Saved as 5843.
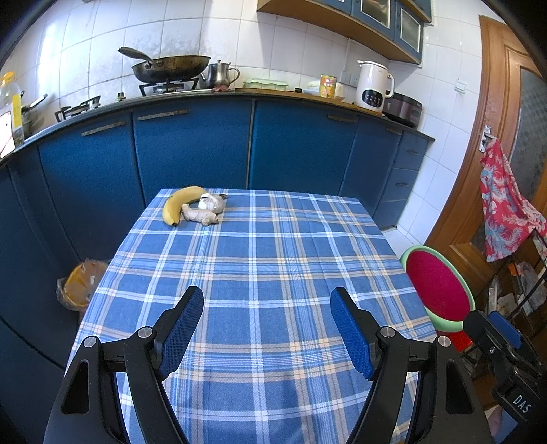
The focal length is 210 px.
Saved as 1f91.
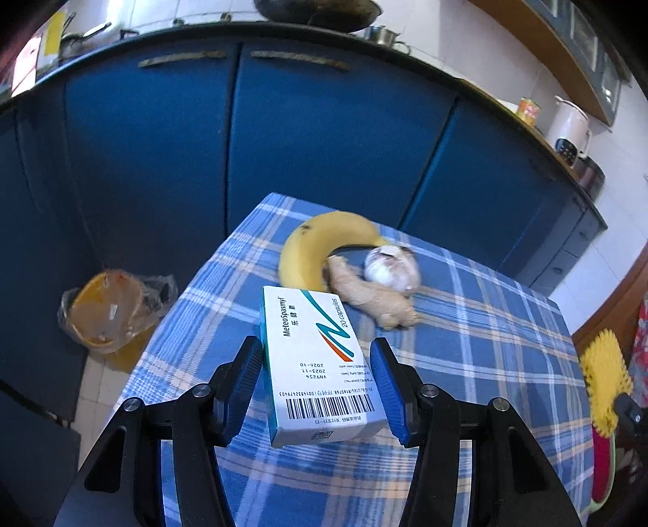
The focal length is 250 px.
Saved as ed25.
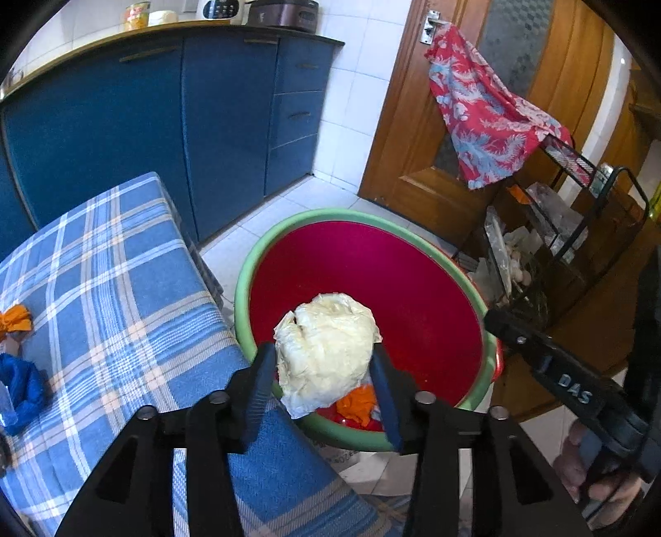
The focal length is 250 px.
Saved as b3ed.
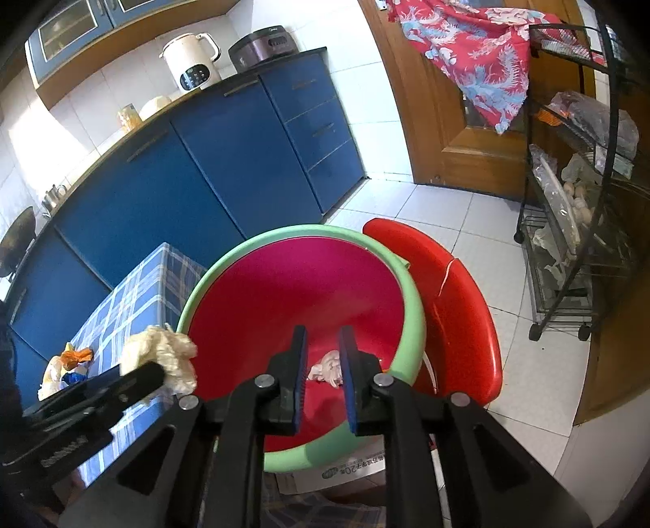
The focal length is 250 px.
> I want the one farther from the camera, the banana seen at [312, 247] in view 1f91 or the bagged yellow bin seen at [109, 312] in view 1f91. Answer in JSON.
{"value": "bagged yellow bin"}
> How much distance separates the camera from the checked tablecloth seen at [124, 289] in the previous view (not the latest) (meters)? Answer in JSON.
{"value_m": 0.155}
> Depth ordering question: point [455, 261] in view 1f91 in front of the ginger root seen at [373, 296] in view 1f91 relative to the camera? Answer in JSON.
{"value": false}
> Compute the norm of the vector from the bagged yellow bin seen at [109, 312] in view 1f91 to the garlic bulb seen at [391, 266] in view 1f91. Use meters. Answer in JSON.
{"value_m": 0.545}
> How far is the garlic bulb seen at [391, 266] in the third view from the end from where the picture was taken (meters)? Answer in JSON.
{"value_m": 0.214}
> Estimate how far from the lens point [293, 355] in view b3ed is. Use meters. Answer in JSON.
{"value_m": 0.095}
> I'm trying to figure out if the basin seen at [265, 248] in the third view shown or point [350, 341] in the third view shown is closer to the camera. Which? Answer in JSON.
{"value": "point [350, 341] in the third view shown"}
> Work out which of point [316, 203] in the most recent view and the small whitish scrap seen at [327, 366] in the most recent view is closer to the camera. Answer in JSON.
{"value": "small whitish scrap seen at [327, 366] in the most recent view"}
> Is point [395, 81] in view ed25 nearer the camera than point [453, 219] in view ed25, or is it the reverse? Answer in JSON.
{"value": "point [395, 81] in view ed25"}
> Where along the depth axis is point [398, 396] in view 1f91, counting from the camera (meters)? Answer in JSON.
{"value_m": 0.076}
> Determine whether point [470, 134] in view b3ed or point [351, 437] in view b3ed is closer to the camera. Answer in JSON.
{"value": "point [351, 437] in view b3ed"}
